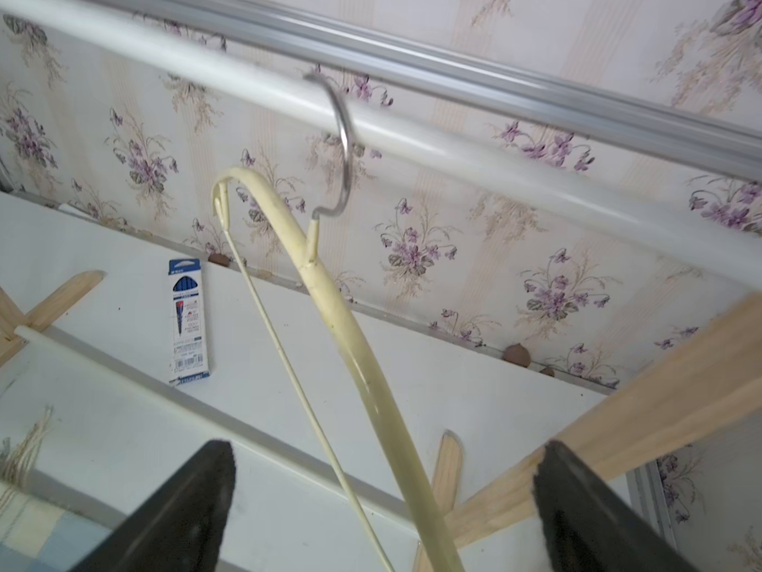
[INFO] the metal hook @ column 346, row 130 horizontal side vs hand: left
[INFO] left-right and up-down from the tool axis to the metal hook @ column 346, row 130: left 0.4 in, up 2.6 in
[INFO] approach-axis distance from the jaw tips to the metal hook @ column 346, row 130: 2.4 in
